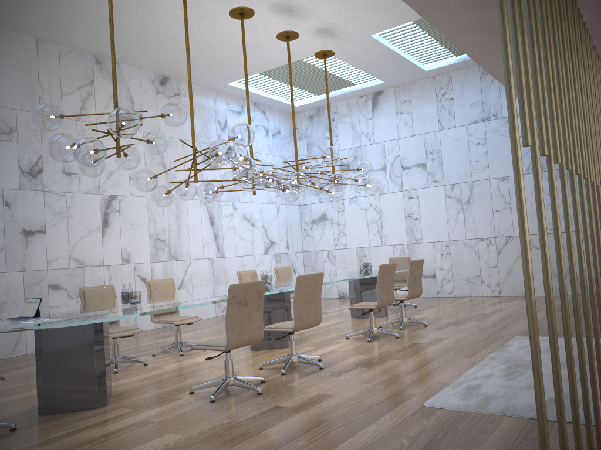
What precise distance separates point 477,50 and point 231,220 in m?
8.73

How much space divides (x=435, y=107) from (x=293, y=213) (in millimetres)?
4458

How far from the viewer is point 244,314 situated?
4.65 m

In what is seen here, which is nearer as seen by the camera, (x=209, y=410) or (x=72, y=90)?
(x=209, y=410)

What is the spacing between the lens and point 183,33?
8.65m

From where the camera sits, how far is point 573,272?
74.6 inches

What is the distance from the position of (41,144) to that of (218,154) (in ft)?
14.1

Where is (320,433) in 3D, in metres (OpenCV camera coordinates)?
(0.14, 1.40, 3.48)

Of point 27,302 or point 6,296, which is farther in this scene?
point 6,296

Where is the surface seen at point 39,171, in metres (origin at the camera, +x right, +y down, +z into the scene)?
(-4.13, -0.85, 8.24)

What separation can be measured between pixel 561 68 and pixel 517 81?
0.85m

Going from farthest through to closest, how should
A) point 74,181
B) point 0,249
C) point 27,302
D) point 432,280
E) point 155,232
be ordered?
1. point 432,280
2. point 155,232
3. point 74,181
4. point 0,249
5. point 27,302

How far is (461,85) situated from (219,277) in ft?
22.2

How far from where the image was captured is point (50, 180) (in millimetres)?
8378

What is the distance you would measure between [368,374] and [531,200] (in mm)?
7179

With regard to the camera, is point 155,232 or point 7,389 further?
point 155,232

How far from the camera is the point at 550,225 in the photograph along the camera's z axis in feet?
34.2

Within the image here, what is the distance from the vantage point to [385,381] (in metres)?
4.71

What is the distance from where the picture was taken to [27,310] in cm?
451

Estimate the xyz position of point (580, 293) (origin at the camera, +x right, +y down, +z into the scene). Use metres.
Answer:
(5.43, 1.34, 10.10)

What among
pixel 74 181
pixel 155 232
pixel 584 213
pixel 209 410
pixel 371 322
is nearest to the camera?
pixel 584 213

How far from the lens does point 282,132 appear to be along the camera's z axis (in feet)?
44.8

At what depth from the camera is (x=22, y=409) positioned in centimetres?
466
